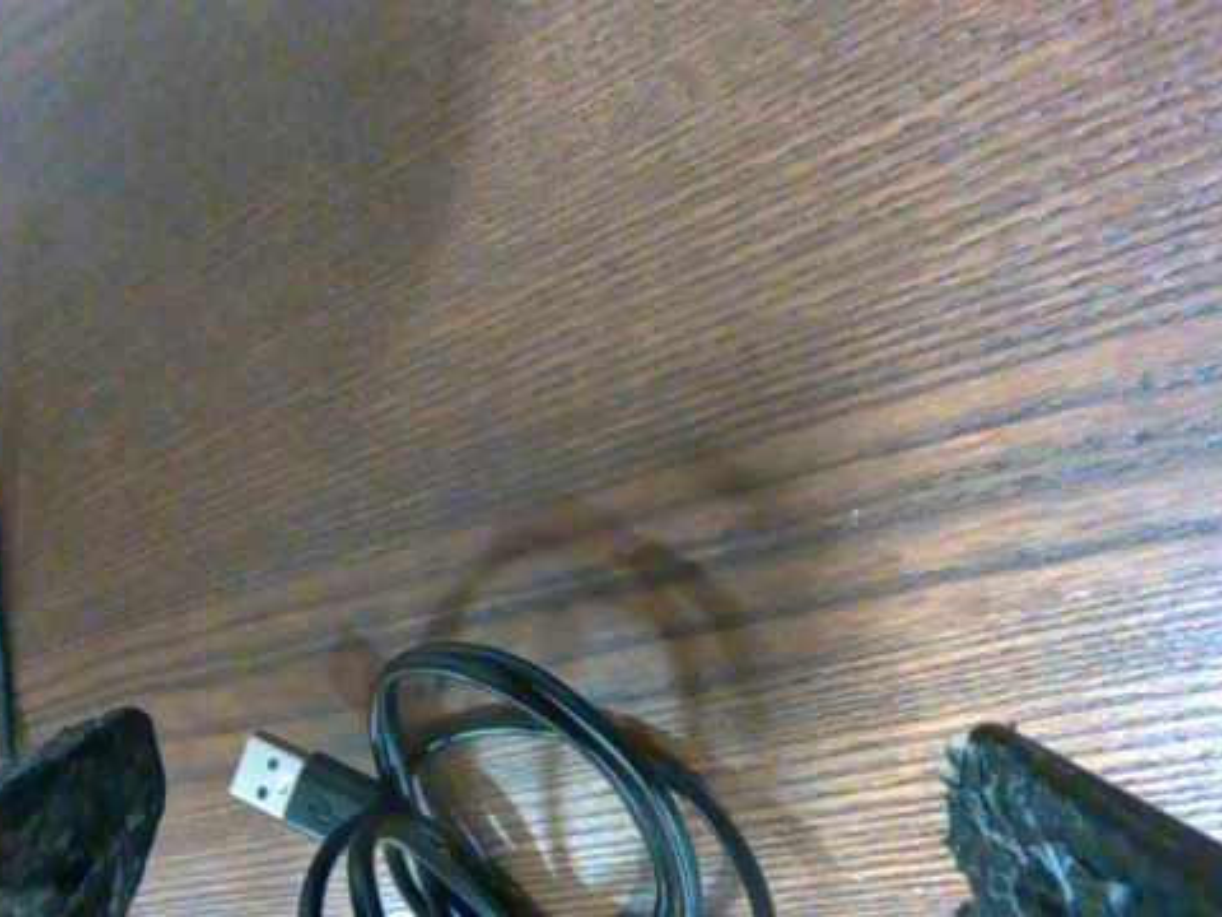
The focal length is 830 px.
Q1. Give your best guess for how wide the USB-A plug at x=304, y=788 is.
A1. about 1.3 cm

